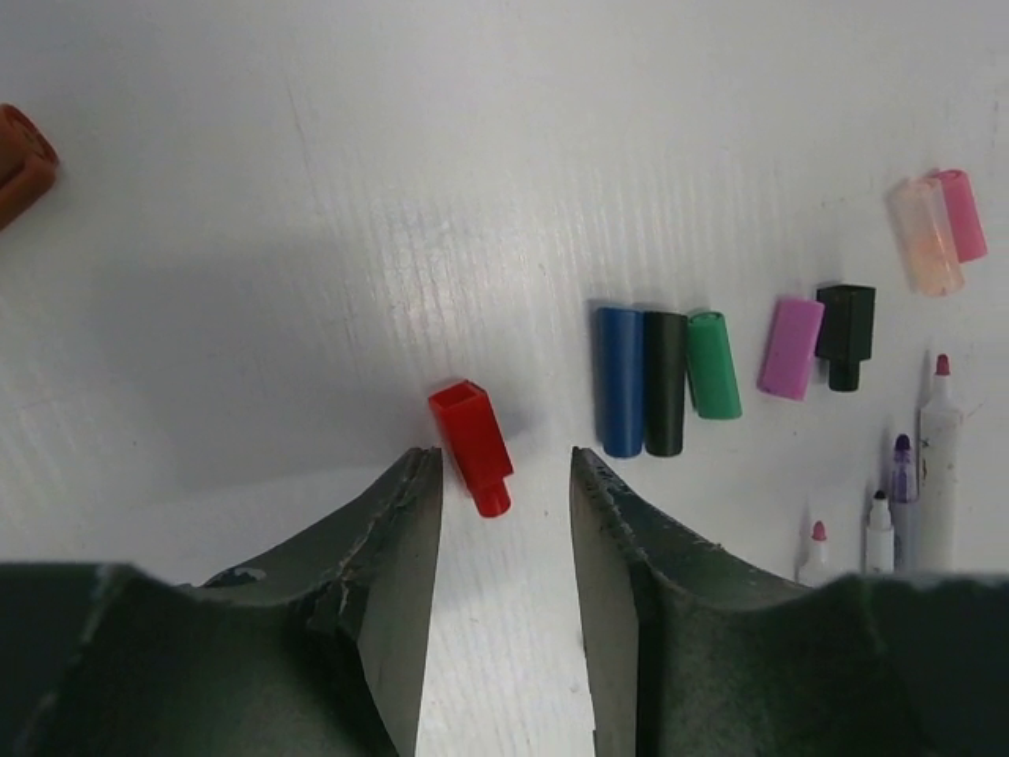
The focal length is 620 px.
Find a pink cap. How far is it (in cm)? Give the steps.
Position in the image: (785, 371)
Opposite edges: (780, 397), (803, 300)
Size in pixels = sqrt((803 - 780)**2 + (397 - 300)**2) = 100 px
True size ~ 3.0 cm
Depth = focal length * true size / size in pixels = 620 * 3.0 / 100 = 18.6 cm
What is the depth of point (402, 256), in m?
0.142
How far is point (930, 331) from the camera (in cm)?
22.0
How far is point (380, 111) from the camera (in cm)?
13.4
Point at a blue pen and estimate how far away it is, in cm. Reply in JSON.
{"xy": [905, 469], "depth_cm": 22.2}
